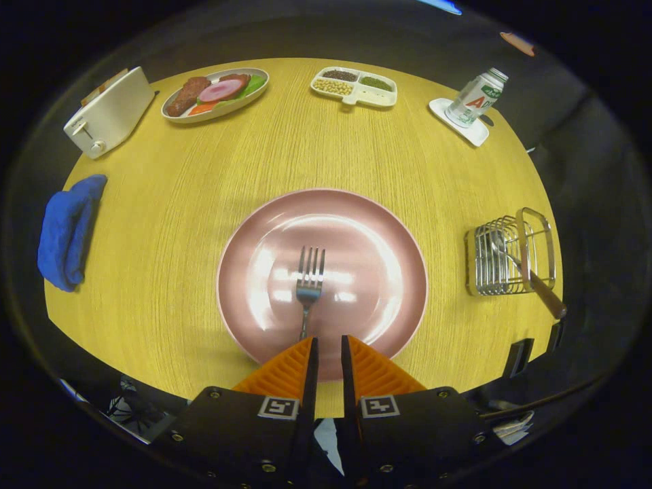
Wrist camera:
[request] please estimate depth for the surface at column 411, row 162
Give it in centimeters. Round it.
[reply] ~27 centimeters
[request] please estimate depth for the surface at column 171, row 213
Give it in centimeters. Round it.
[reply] ~20 centimeters
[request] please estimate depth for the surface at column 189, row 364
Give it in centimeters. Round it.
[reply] ~16 centimeters
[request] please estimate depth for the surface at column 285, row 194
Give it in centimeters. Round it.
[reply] ~19 centimeters
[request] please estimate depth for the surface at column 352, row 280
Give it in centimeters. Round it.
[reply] ~21 centimeters
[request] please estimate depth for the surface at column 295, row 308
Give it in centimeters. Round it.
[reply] ~19 centimeters
